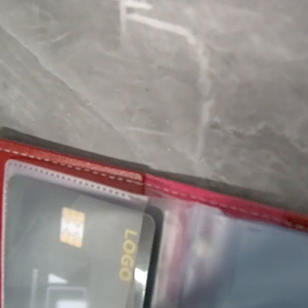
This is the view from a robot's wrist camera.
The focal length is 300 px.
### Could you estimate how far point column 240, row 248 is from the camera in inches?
3.3in

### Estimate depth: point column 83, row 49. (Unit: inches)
3.8in

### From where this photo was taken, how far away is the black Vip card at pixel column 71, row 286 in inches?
4.1in

